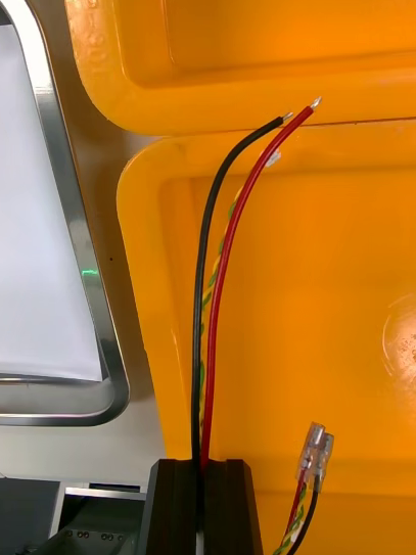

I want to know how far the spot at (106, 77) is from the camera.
Around 13.3 cm.
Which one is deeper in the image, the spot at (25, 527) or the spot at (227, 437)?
I'd go with the spot at (25, 527).
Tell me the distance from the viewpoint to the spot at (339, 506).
31.3 cm.
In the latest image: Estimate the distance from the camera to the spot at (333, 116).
It's 13.3 cm away.
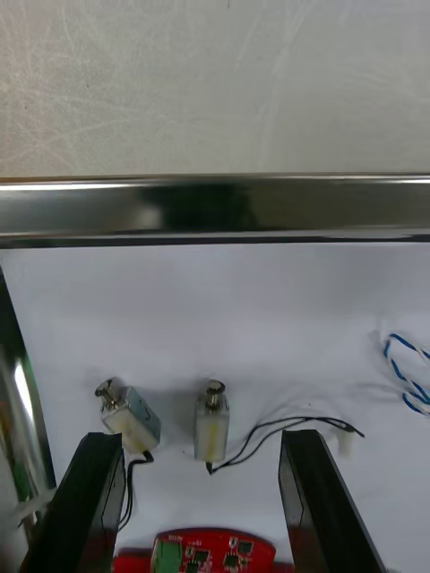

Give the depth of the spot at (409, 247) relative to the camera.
The spot at (409, 247) sits about 10.8 cm away.
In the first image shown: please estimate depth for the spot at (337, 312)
That's 24.2 cm.
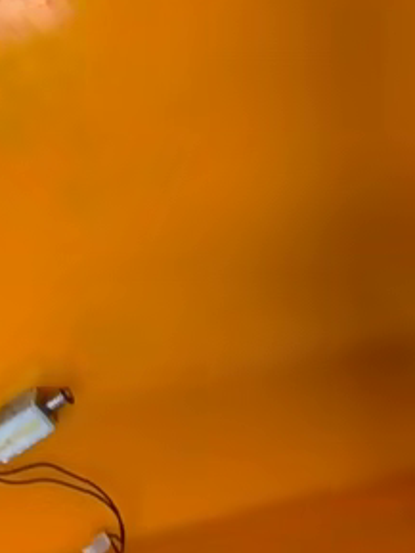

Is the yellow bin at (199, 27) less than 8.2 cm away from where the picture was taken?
No
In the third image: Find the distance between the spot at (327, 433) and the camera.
Looks like 24.2 cm.
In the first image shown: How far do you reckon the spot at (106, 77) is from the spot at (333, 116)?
About 7.6 cm apart.
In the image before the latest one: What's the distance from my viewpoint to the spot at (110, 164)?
The camera is 9.9 cm from the spot at (110, 164).
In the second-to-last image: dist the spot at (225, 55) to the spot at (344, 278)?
Around 7.3 cm.
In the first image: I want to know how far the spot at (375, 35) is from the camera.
Close to 17.6 cm.
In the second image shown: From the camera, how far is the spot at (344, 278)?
Roughly 11.1 cm from the viewpoint.
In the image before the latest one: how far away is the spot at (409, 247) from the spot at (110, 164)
Roughly 9.3 cm in a straight line.
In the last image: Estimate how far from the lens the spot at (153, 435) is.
That's 23.3 cm.
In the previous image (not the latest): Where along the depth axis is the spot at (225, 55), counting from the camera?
Estimated at 9.1 cm.
